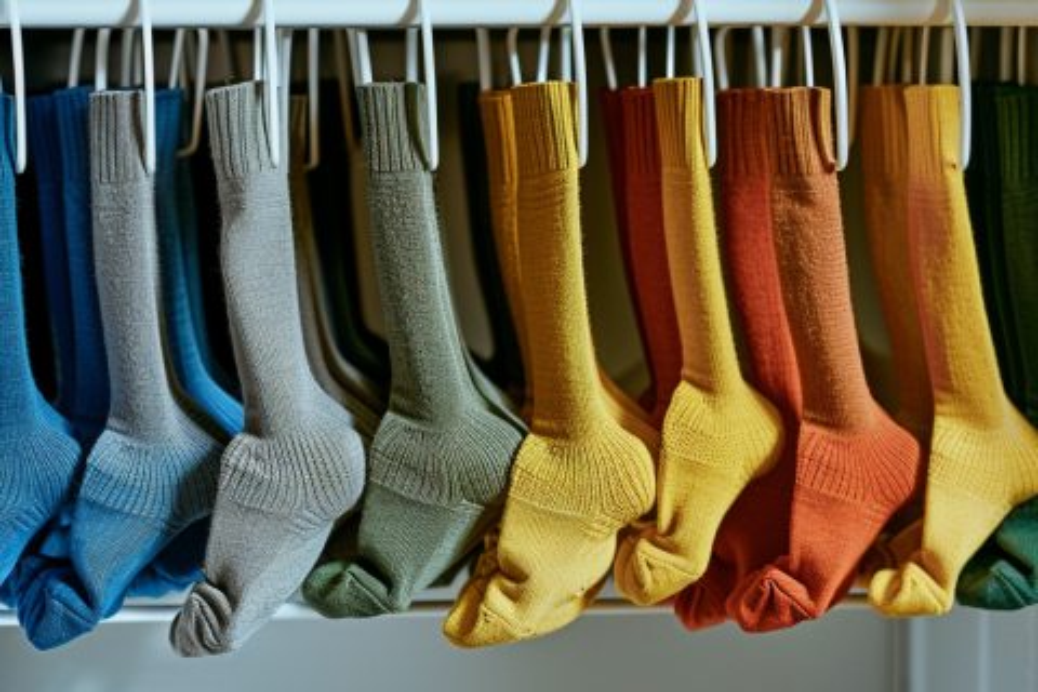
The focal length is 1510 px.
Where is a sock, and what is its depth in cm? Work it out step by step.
Location: (280, 403)
Opposite edges: (262, 83), (267, 619)
Size in pixels = √((267 - 262)² + (619 - 83)²) = 536 px
True size ≈ 36.8 cm
Distance = focal length × true size / size in pixels = 1510 × 36.8 / 536 = 103.7 cm
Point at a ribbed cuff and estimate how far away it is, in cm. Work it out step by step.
Location: (241, 130)
Opposite edges: (234, 85), (247, 174)
Size in pixels = √((247 - 234)² + (174 - 85)²) = 90 px
True size ≈ 5.8 cm
Distance = focal length × true size / size in pixels = 1510 × 5.8 / 90 = 97.3 cm
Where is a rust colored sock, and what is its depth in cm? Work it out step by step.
Location: (831, 388)
Opposite edges: (809, 89), (827, 608)
Size in pixels = √((827 - 809)² + (608 - 89)²) = 519 px
True size ≈ 36.8 cm
Distance = focal length × true size / size in pixels = 1510 × 36.8 / 519 = 107.1 cm
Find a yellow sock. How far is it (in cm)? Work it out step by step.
Location: (565, 424)
Opposite edges: (543, 632), (561, 83)
Size in pixels = √((561 - 543)² + (632 - 83)²) = 549 px
True size ≈ 38.5 cm
Distance = focal length × true size / size in pixels = 1510 × 38.5 / 549 = 105.9 cm
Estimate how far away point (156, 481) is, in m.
1.052
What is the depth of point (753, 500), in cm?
112.4
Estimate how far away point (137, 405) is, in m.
1.034
